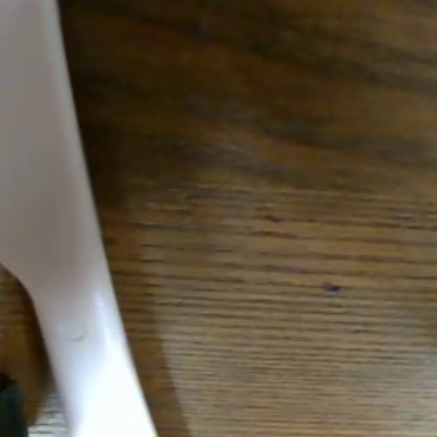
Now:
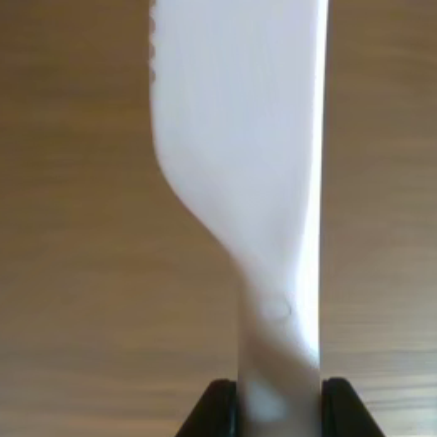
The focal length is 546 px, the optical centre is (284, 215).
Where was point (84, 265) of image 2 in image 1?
out of view
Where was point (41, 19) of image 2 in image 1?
out of view
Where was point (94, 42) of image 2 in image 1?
out of view
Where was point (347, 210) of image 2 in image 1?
out of view
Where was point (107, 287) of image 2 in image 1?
out of view
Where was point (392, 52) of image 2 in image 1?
out of view
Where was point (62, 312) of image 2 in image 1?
out of view
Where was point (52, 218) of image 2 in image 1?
out of view
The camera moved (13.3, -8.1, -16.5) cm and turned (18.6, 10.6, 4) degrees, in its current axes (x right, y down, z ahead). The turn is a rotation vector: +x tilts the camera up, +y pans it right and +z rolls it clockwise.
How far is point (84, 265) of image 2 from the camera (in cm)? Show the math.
Match in image 1: out of view, so can't triangulate
Depth ≈ 24.4 cm
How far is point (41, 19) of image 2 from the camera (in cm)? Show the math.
Match in image 1: out of view, so can't triangulate
Depth ≈ 22.8 cm
